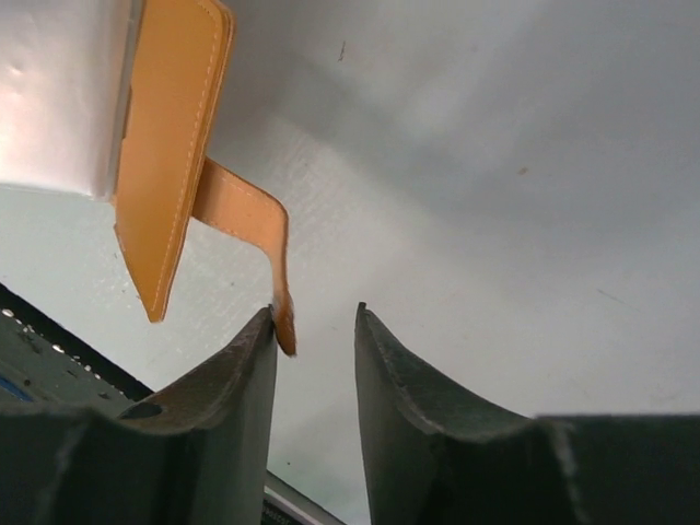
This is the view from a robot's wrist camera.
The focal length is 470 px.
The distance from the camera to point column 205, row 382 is 8 cm.
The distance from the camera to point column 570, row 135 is 16 cm.
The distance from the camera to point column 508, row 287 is 20 cm.
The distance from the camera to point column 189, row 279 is 22 cm.
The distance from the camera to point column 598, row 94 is 16 cm.
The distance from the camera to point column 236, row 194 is 13 cm.
